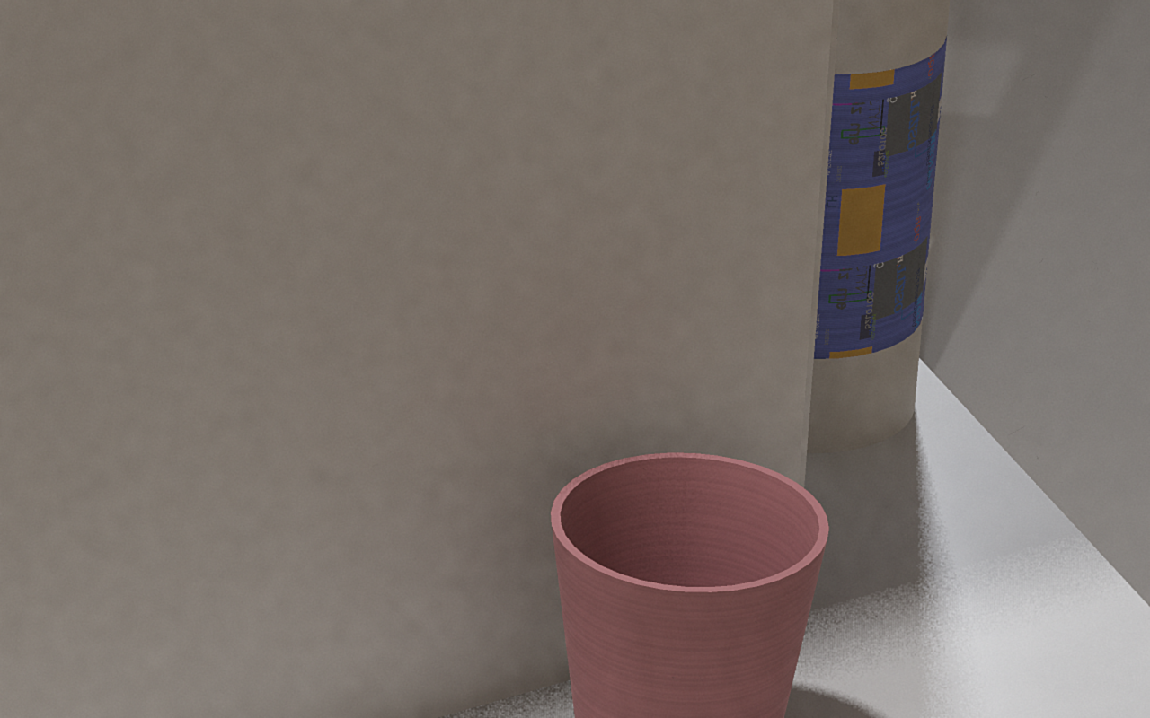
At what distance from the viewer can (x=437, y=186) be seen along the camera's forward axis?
1.324m

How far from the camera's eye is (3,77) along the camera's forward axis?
4.021ft

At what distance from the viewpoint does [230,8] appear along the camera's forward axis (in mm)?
1256

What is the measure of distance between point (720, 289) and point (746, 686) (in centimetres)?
14.1

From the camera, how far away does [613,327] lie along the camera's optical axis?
1.386 m

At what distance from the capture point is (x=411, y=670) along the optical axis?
1404 mm

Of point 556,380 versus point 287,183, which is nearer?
point 287,183

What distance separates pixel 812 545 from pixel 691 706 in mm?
66

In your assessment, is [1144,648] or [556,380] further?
[1144,648]

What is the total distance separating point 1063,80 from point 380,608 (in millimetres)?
2893

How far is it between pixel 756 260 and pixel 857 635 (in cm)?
15.1

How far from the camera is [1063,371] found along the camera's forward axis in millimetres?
3656

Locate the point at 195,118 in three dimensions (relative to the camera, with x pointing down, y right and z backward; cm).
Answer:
(-7.2, -11.3, -126.6)

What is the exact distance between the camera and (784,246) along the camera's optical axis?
141.0cm

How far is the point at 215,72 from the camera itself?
4.143ft

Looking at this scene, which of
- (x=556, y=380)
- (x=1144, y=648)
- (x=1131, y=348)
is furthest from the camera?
(x=1131, y=348)

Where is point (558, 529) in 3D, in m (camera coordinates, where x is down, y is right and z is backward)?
(0.054, -0.005, -1.343)

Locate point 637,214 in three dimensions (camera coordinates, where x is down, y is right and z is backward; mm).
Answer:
(-47, 20, -1371)

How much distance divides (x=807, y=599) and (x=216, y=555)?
0.613 feet

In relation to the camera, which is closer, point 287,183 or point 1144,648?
point 287,183

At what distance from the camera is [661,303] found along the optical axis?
1392 millimetres

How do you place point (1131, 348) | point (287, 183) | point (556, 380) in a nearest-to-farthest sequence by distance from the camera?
1. point (287, 183)
2. point (556, 380)
3. point (1131, 348)

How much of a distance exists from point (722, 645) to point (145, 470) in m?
0.188
